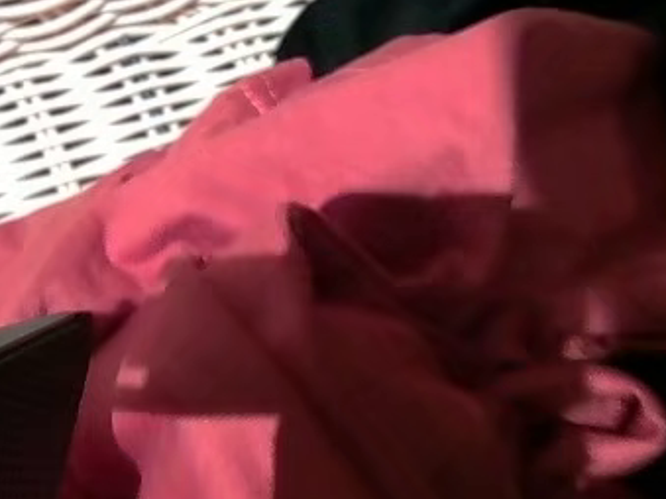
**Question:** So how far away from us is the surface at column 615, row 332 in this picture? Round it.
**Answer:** About 11 centimetres.

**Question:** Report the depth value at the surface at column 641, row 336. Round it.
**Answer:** The depth is 11 centimetres.

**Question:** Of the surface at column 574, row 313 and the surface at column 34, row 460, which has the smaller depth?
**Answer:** That's the surface at column 34, row 460.

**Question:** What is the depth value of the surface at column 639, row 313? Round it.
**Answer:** Somewhere near 11 centimetres.

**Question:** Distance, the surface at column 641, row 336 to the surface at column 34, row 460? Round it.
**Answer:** Around 9 centimetres.

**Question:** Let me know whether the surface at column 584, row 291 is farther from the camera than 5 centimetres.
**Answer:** Yes

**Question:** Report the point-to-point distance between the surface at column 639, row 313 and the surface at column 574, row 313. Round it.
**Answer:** Just about 1 centimetre.

